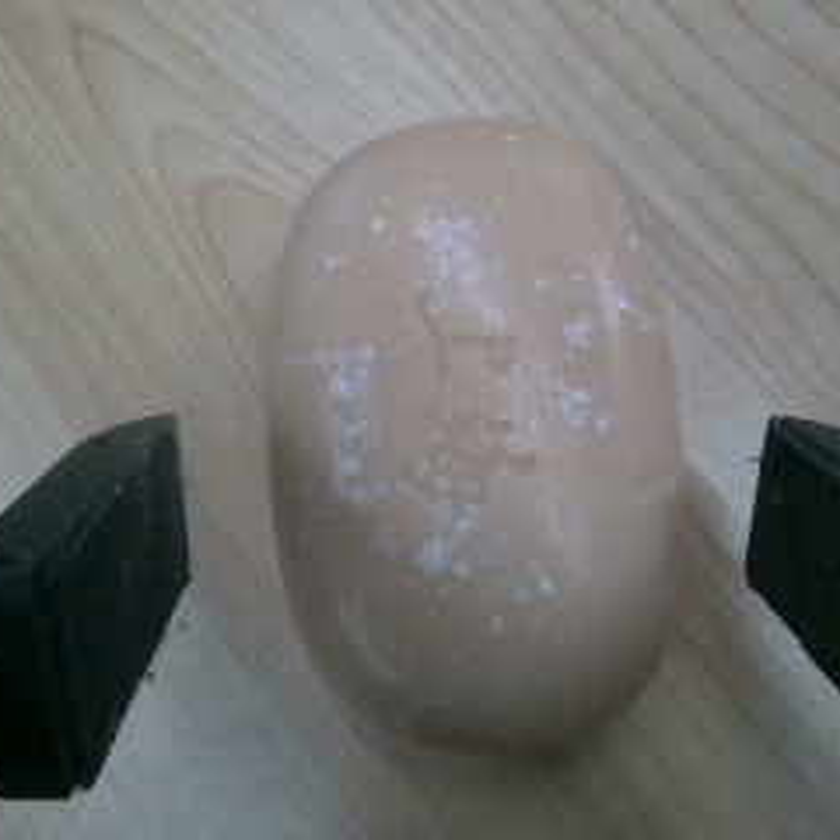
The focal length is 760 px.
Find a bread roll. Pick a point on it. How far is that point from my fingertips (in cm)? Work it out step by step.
Where the fingertips would meet: at (468, 463), depth ≈ 11.2 cm
Bread roll: at (474, 435), depth ≈ 9.7 cm
Forward = object depth − fingertip depth = 9.7 − 11.2 = -1.5 cm
Right of the fingertips ≈ 0.0 cm
Down from the fingertips ≈ -0.4 cm
Straight-line distance = √(forward² + right² + down²) = √((-1.5)² + 0.0² + (-0.4)²) = 1.6 cm
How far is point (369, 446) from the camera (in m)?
0.099
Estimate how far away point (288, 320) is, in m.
0.109
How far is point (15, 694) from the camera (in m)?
0.065
